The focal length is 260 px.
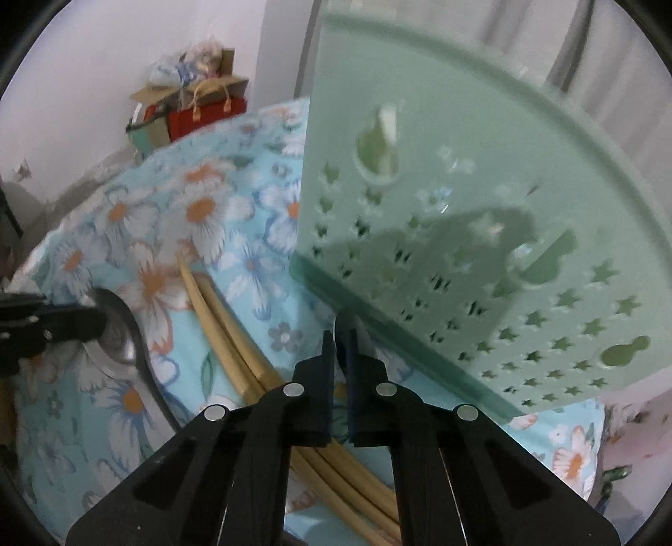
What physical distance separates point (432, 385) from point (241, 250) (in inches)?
5.16

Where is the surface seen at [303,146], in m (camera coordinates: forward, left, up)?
(0.212, 0.036, 0.119)

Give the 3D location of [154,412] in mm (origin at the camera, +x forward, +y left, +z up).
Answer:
(87, 90, -65)

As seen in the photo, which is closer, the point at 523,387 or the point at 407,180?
the point at 407,180

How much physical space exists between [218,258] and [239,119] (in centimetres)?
23.2

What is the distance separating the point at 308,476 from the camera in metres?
0.087

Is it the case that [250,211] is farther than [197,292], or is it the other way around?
[250,211]

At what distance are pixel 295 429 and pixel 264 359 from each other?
5.5cm

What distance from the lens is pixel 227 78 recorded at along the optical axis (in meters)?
0.842

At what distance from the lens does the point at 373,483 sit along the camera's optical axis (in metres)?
0.090

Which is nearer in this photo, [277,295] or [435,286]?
[435,286]

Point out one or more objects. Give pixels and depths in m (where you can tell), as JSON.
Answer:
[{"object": "tilted pale green perforated basket", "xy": [483, 210], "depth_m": 0.061}, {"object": "spoon", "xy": [121, 332]}, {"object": "chopsticks", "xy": [222, 332], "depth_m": 0.113}]

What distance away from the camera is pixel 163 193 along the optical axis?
0.144 meters

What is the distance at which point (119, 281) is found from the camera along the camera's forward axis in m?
0.113

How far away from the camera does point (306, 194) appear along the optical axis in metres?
0.102

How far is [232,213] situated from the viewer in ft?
0.471

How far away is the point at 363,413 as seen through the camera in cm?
7.0

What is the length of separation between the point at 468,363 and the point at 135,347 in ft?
0.562
